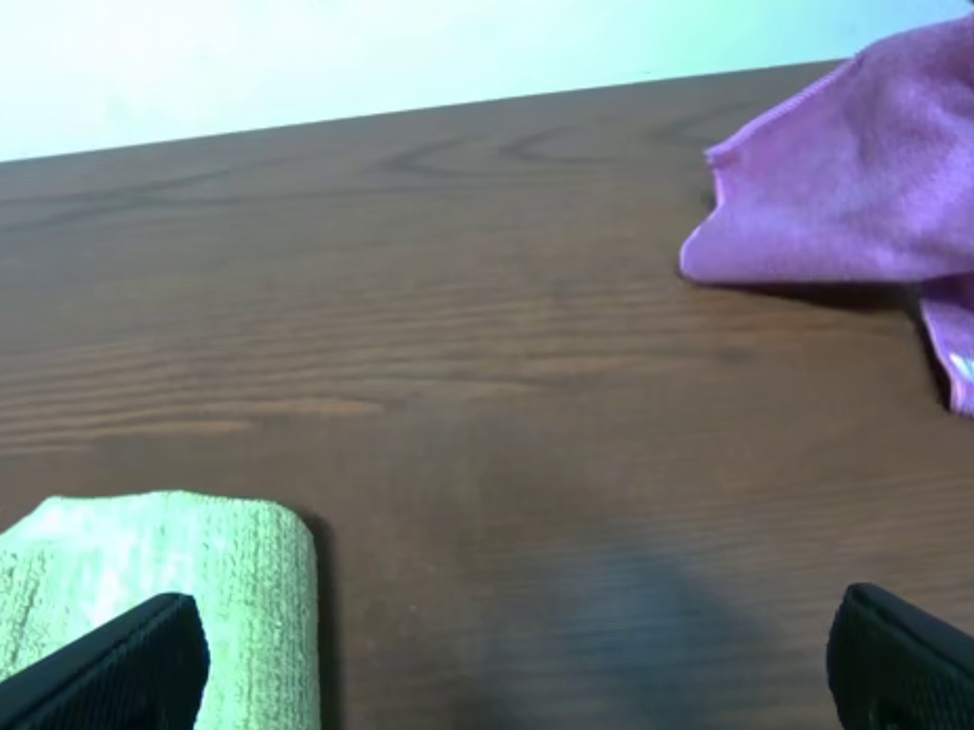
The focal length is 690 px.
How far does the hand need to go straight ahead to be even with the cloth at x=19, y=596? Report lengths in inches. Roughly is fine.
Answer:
4 inches
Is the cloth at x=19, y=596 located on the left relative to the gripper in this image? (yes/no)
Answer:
yes
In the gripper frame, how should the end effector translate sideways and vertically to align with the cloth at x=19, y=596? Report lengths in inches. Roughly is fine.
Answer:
left 6 inches and down 4 inches
